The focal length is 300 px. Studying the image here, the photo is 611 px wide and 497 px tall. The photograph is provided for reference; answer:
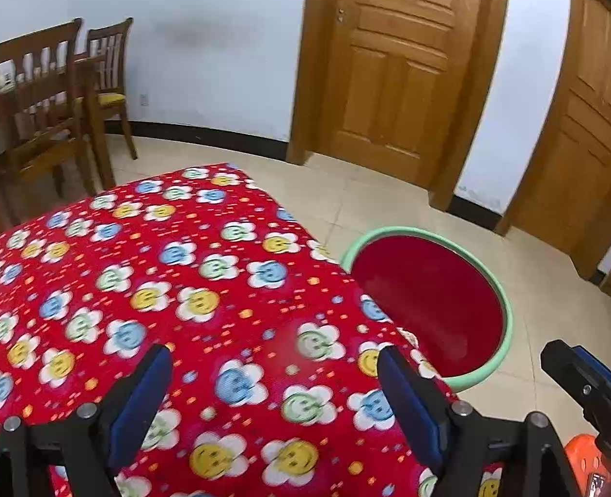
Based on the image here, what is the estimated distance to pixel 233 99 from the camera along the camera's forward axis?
1.577 m

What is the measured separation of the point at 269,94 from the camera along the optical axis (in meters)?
1.506

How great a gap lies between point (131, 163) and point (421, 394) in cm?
193.3

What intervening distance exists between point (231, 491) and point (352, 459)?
0.085m

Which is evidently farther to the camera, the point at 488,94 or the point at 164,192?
the point at 488,94

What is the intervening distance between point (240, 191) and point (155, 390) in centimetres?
33.8

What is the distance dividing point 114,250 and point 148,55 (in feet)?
6.324

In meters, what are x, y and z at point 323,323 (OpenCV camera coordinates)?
(0.016, 0.064, 0.250)

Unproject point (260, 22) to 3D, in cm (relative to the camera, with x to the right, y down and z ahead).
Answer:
(-19.9, -120.4, 123.4)

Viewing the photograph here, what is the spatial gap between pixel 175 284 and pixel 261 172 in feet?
4.713

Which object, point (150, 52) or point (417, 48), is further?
point (150, 52)

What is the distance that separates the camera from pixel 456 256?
41.5 cm

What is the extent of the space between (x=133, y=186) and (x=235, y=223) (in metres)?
0.185

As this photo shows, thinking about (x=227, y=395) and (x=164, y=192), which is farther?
(x=164, y=192)

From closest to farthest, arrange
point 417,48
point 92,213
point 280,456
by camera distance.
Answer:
point 280,456 < point 92,213 < point 417,48

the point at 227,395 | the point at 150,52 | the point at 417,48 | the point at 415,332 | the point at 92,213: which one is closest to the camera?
the point at 227,395

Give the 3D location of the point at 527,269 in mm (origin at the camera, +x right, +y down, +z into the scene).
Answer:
(1260, 92, 1338)

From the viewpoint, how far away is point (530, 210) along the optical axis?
60.29 inches

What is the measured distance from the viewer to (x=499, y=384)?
0.808 meters

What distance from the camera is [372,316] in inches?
10.41

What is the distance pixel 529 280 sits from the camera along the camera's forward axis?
4.162ft

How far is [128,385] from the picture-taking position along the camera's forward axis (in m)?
0.072

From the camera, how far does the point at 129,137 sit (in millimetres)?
1489
